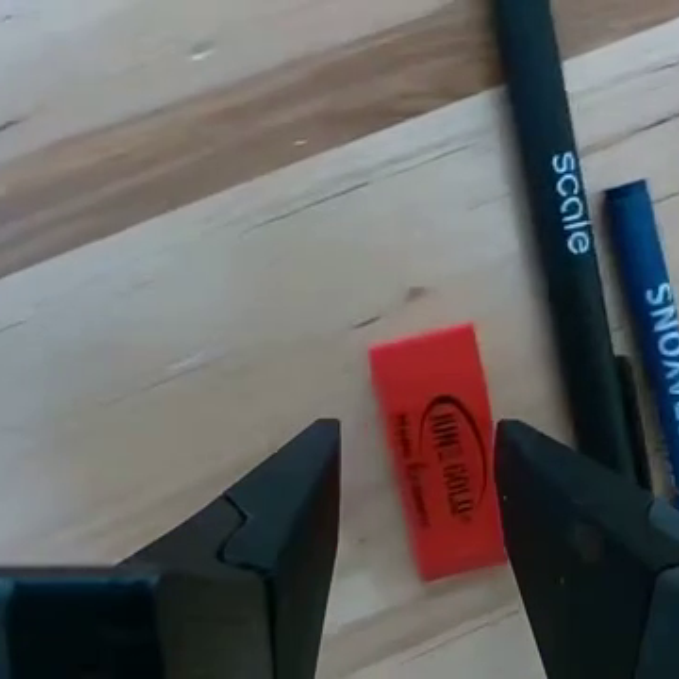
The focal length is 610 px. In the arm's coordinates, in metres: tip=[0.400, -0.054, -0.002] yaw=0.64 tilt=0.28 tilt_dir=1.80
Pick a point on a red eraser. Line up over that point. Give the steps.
Red eraser: pixel (436, 453)
Going straight down, the gripper lands at: (423, 444)
Error right in the image ~ 0.002 m
Error up in the image ~ -0.002 m
Image right, in the arm's axes = (cos(yaw), sin(yaw)) = (cos(0.64), sin(0.64)) = (0.802, 0.597)
Image up, in the arm's axes = (-sin(yaw), cos(yaw)) = (-0.597, 0.802)
Move = error right * image right + error up * image up = 0.002 * (0.802, 0.597) + (-0.002) * (-0.597, 0.802) = (0.003, 0.000) m
Goal = tip + move = (0.400, -0.054) + (0.003, 0.000) = (0.403, -0.054) m
Distance to move = sqrt(0.003**2 + 0.000**2) = 0.003 m
Already lined up (within 0.02 m)? 0.003 < 0.02, so yes
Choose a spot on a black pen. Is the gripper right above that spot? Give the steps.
Black pen: pixel (557, 225)
Going straight down, the gripper lands at: (423, 444)
Error right in the image ~ 0.024 m
Error up in the image ~ 0.041 m
Image right, in the arm's axes = (cos(yaw), sin(yaw)) = (cos(0.64), sin(0.64)) = (0.802, 0.597)
Image up, in the arm's axes = (-sin(yaw), cos(yaw)) = (-0.597, 0.802)
Move = error right * image right + error up * image up = 0.024 * (0.802, 0.597) + 0.041 * (-0.597, 0.802) = (-0.005, 0.047) m
Goal = tip + move = (0.400, -0.054) + (-0.005, 0.047) = (0.395, -0.007) m
Distance to move = sqrt((-0.005)**2 + 0.047**2) = 0.047 m
Lined up (within 0.02 m)? 0.047 >= 0.02, so no
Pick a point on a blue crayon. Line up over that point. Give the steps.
Blue crayon: pixel (661, 359)
Going straight down, the gripper lands at: (423, 444)
Error right in the image ~ 0.046 m
Error up in the image ~ 0.016 m
Image right, in the arm's axes = (cos(yaw), sin(yaw)) = (cos(0.64), sin(0.64)) = (0.802, 0.597)
Image up, in the arm's axes = (-sin(yaw), cos(yaw)) = (-0.597, 0.802)
Move = error right * image right + error up * image up = 0.046 * (0.802, 0.597) + 0.016 * (-0.597, 0.802) = (0.027, 0.040) m
Goal = tip + move = (0.400, -0.054) + (0.027, 0.040) = (0.427, -0.014) m
Distance to move = sqrt(0.027**2 + 0.040**2) = 0.048 m
Already lined up (within 0.02 m)? 0.048 >= 0.02, so no
